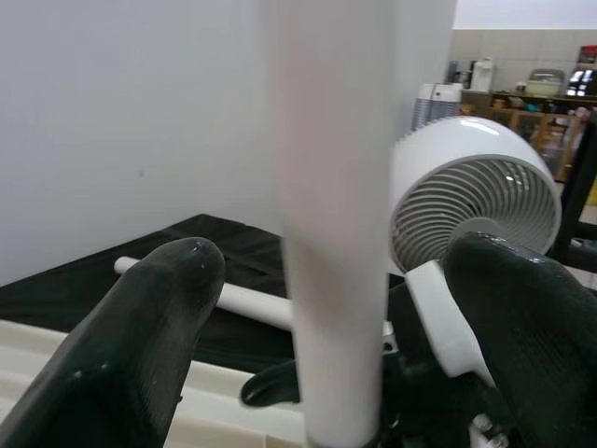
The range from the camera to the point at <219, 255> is 10 cm.
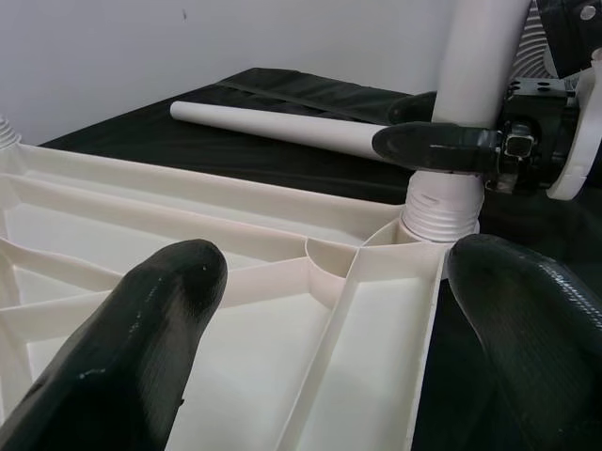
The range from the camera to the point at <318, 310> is 23 cm.
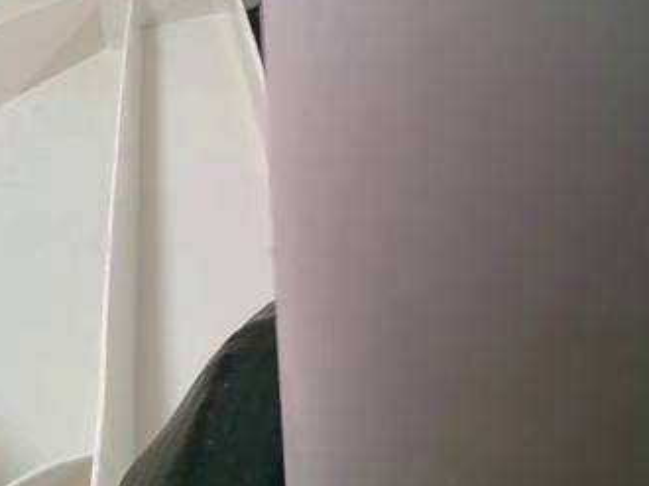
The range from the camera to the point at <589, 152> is 5 cm.
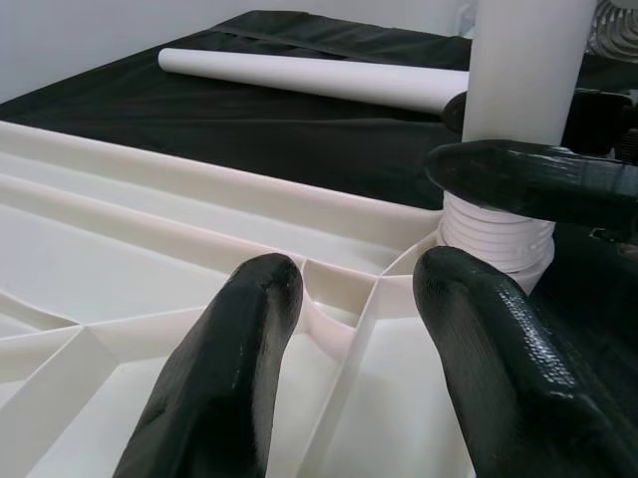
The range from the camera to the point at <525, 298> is 7 cm.
